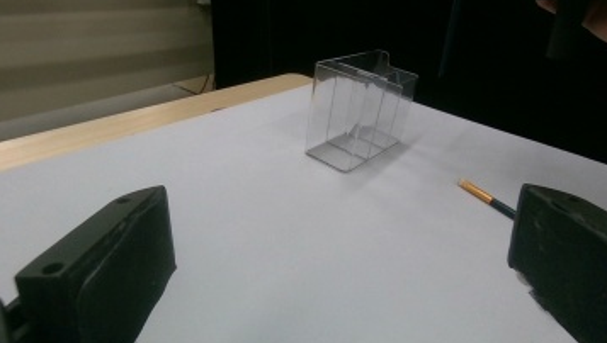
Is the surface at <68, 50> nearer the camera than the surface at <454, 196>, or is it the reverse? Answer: surface at <454, 196>
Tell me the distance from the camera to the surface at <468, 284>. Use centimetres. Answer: 26.6
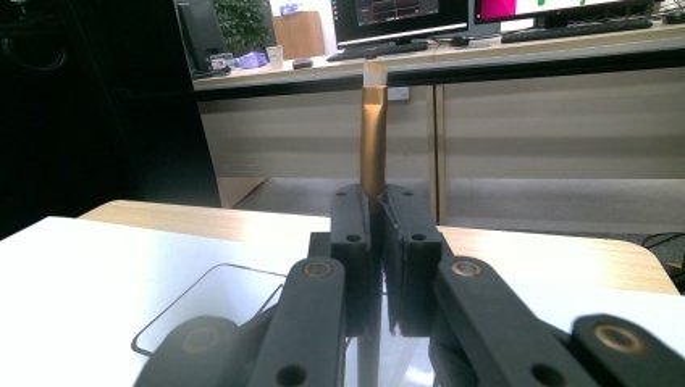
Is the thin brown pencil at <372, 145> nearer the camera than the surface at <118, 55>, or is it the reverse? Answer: thin brown pencil at <372, 145>
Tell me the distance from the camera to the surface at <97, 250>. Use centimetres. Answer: 44.0
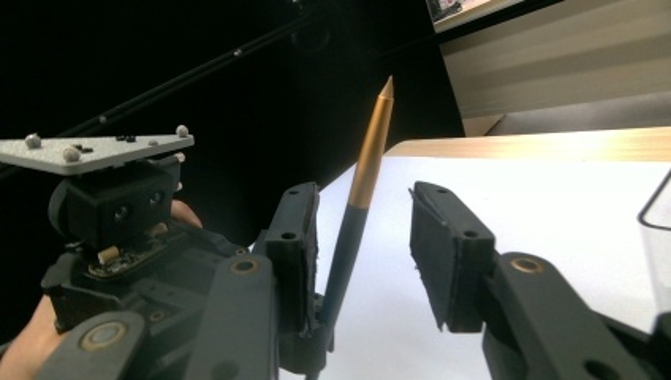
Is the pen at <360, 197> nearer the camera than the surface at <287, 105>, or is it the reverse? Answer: pen at <360, 197>
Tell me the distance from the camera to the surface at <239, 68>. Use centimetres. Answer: 142.1
